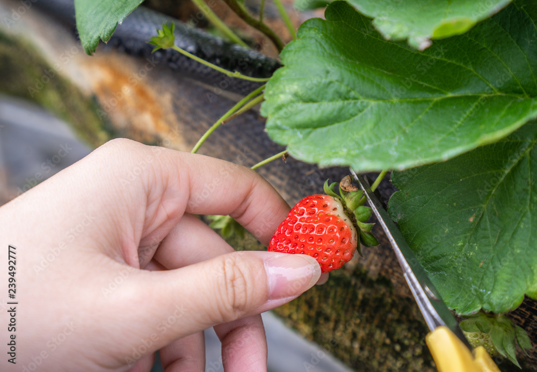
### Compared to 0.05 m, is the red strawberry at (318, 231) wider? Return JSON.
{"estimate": false}

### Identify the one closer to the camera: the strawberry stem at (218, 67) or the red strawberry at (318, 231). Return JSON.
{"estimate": "red strawberry"}

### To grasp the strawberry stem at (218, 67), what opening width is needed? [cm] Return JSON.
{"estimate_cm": 0.2}

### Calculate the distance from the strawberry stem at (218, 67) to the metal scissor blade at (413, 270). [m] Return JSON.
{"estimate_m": 0.111}

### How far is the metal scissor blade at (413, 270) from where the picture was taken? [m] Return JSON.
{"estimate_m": 0.147}

